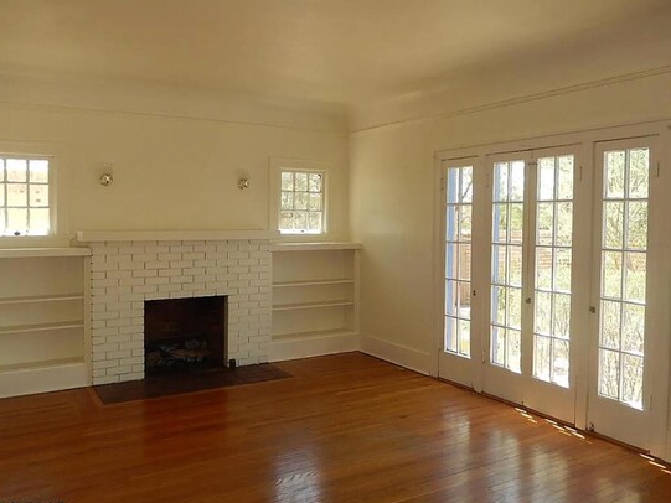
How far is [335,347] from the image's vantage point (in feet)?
22.6

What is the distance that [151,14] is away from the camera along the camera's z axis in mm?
3644

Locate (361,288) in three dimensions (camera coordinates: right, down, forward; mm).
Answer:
(305, 425, 6942)

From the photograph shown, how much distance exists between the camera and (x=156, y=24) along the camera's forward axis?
12.6 ft

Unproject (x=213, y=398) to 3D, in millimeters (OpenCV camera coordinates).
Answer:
(-1050, 1269, 5190)

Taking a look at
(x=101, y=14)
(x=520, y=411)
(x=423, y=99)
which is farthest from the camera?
(x=423, y=99)

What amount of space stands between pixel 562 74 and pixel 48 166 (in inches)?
179

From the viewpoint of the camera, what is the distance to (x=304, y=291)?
6.96 m

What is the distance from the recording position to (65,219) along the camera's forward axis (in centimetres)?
559

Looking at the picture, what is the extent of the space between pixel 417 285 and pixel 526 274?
4.74 feet

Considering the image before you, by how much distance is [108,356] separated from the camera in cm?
555

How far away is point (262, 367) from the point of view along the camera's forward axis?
6.19 metres

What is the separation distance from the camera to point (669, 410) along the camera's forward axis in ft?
12.6

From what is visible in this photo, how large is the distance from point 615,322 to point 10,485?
157 inches

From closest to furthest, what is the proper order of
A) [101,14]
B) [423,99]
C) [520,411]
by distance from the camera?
[101,14]
[520,411]
[423,99]

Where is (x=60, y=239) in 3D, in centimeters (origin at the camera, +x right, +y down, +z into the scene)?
(-257, -11, 558)

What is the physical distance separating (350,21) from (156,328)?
3869mm

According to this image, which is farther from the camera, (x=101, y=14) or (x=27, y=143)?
(x=27, y=143)

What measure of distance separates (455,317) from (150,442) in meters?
2.90

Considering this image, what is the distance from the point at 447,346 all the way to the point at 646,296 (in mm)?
2148

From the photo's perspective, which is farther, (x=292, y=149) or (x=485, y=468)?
(x=292, y=149)

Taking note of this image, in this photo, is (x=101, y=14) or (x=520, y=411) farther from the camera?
(x=520, y=411)

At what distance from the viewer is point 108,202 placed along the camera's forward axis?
5.79m
